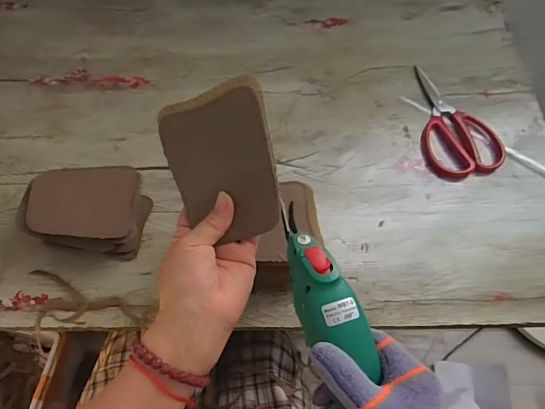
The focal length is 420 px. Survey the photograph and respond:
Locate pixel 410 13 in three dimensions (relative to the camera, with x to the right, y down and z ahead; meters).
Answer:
(0.208, -0.299, 0.783)

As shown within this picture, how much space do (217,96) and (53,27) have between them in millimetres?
488

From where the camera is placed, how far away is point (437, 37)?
76.7cm

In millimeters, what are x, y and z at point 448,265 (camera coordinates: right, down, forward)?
(209, 80, 560)

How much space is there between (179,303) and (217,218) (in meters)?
0.080

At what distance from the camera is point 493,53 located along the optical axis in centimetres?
77.4

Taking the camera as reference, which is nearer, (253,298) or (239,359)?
(253,298)

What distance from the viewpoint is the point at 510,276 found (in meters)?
0.565

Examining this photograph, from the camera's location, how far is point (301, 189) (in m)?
0.476

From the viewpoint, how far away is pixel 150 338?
0.295m

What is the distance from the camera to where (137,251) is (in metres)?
0.497

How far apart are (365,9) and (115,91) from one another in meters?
0.431

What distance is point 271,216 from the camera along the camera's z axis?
349 mm

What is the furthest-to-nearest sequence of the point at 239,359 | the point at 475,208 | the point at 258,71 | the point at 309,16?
the point at 309,16 → the point at 258,71 → the point at 475,208 → the point at 239,359

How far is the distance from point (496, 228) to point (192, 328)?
447 millimetres

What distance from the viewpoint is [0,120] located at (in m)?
0.564

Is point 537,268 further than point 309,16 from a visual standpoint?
No

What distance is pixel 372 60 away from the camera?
28.65 inches

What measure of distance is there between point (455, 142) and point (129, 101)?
46.0 centimetres

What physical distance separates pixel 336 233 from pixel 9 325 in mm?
414

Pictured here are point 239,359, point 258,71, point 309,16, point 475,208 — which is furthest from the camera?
point 309,16

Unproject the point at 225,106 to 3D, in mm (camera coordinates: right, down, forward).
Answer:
(-40, -76, 347)

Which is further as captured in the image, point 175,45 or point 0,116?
point 175,45
